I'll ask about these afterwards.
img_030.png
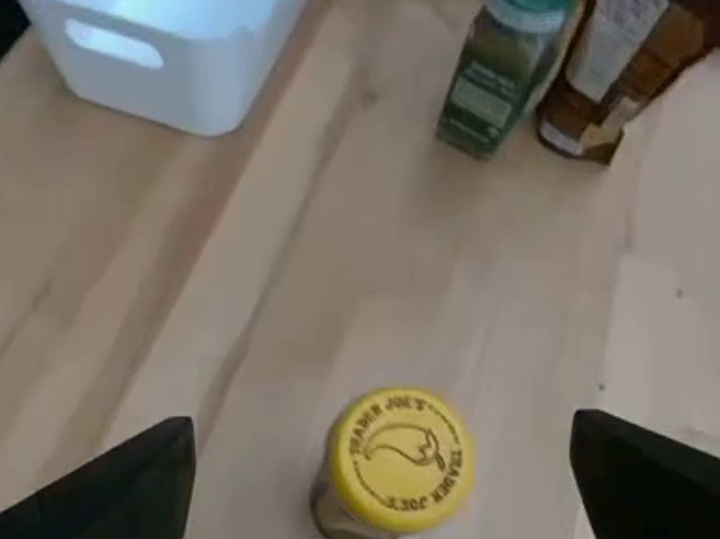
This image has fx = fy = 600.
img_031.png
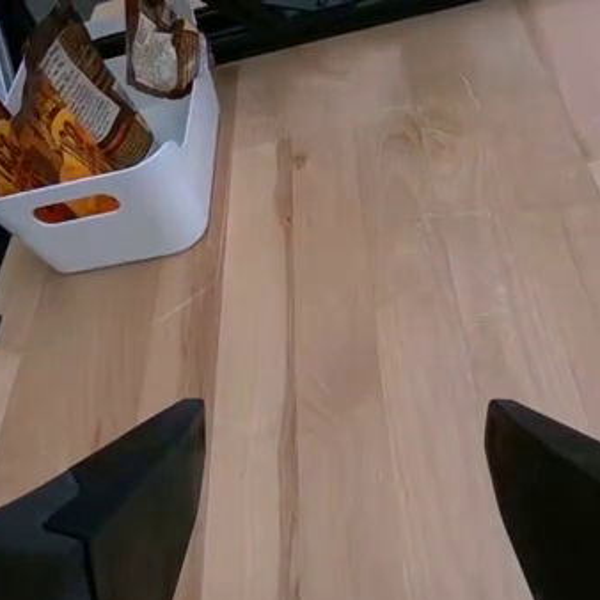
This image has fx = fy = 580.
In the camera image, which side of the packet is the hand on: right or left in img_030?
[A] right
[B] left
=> B
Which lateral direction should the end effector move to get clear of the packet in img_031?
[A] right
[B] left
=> A
